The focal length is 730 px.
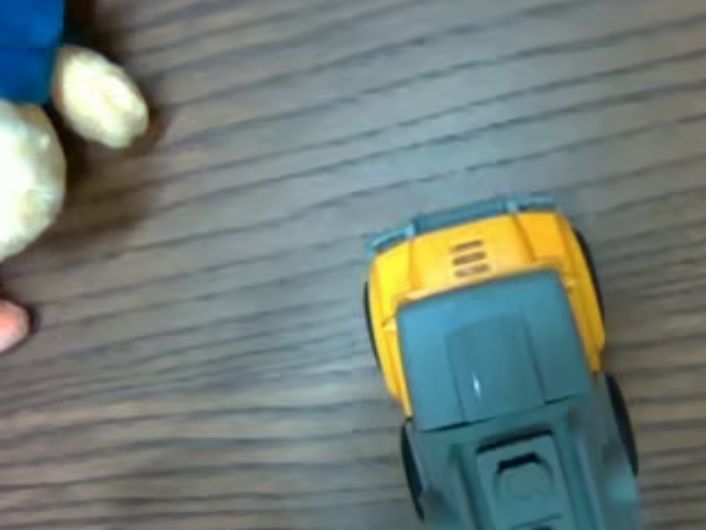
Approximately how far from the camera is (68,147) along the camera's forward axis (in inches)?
9.54

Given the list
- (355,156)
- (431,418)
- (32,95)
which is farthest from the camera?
(355,156)

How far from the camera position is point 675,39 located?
0.688ft

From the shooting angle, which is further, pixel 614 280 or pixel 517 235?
pixel 614 280

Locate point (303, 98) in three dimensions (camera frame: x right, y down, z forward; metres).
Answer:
(-0.014, -0.050, 0.230)

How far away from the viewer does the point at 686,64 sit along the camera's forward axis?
0.686 feet

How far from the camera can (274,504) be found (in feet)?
0.768

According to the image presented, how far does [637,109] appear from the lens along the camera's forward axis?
0.212 metres

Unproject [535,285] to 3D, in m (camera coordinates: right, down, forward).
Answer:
(0.040, 0.004, 0.155)

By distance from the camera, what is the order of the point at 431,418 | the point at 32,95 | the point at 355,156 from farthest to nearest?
1. the point at 355,156
2. the point at 32,95
3. the point at 431,418

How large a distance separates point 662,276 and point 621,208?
0.024m

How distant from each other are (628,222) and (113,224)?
0.157m

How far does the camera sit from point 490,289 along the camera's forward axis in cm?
15.8

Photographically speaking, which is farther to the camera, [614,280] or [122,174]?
[122,174]

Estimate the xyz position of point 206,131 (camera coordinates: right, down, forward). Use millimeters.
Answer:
(-42, -40, 235)

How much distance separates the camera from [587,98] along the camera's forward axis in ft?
0.704

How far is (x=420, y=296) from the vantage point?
17.0cm

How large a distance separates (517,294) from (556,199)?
71 millimetres

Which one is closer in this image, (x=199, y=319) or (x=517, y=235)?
(x=517, y=235)

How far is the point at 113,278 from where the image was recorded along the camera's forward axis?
0.241m

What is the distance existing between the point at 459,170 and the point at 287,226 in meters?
0.055

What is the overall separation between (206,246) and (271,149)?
3.6cm

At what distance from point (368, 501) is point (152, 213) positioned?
11.1 cm
